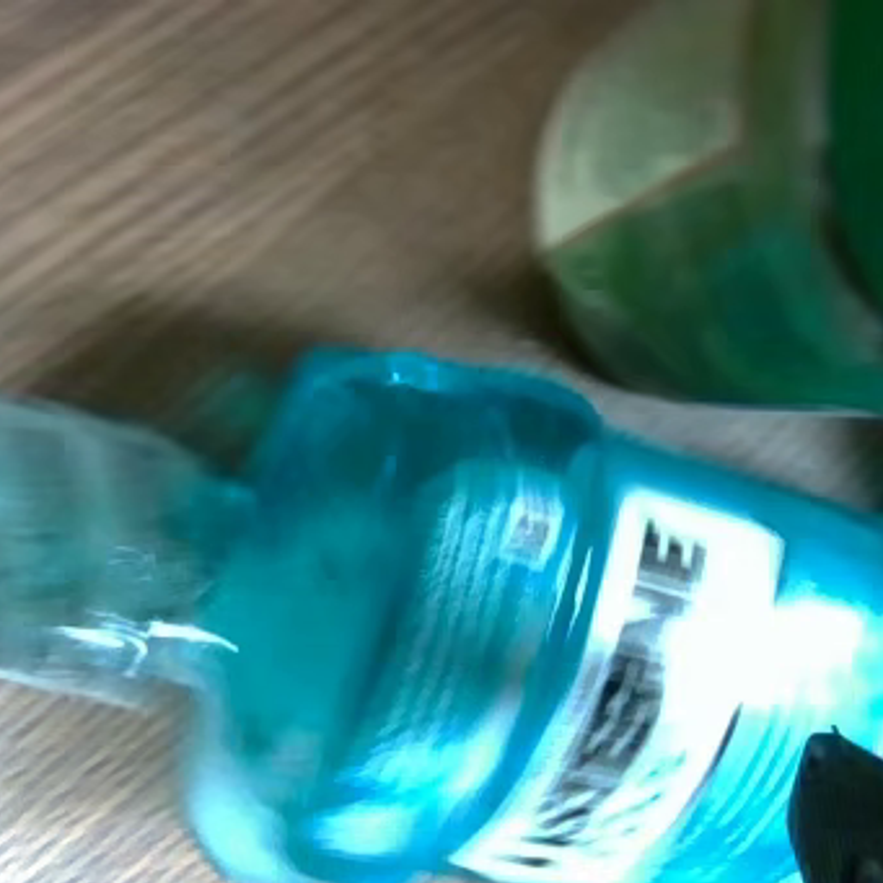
> How far sideways must you move the gripper to be aligned with the mouthwash bottle? Reply in plain English.
Measured sideways from the fingers, the position of the mouthwash bottle is 1.5 cm right.
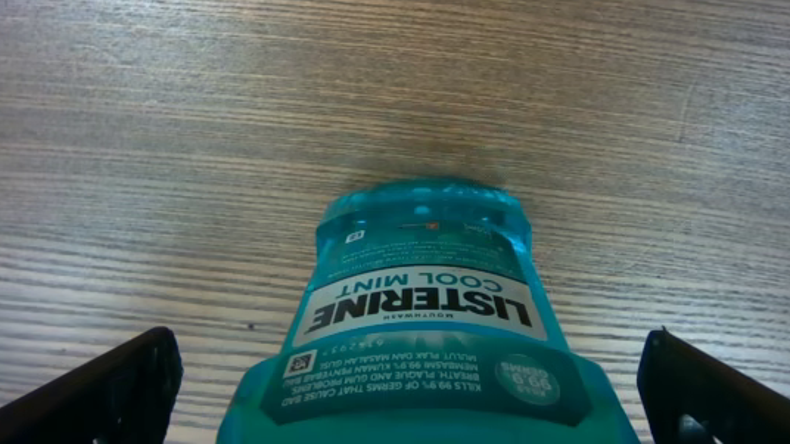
> How far sideways must you move the gripper to be aligned with the mouthwash bottle? Reply in plain English.
Measured sideways from the fingers, the position of the mouthwash bottle is 0.3 cm right.
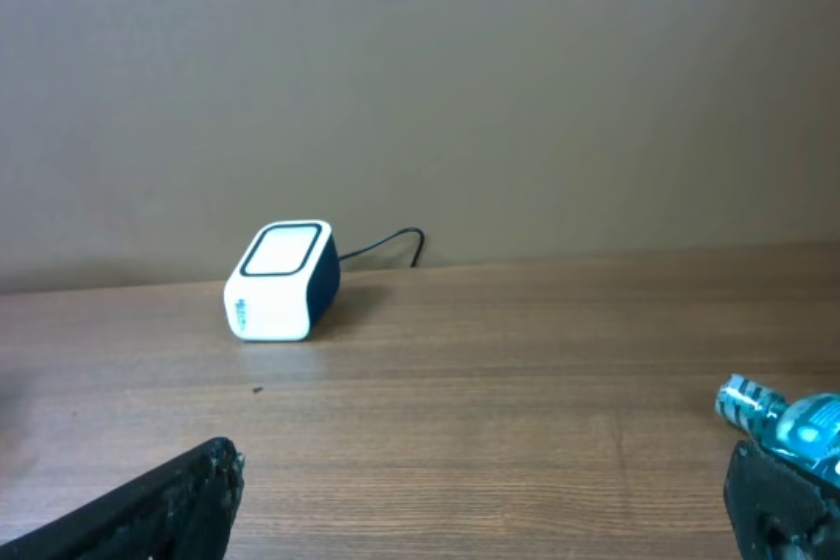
> How far sideways must you move the gripper to be aligned with the white barcode scanner? Reply in plain English.
Measured sideways from the fingers, the position of the white barcode scanner is 19.7 cm left.
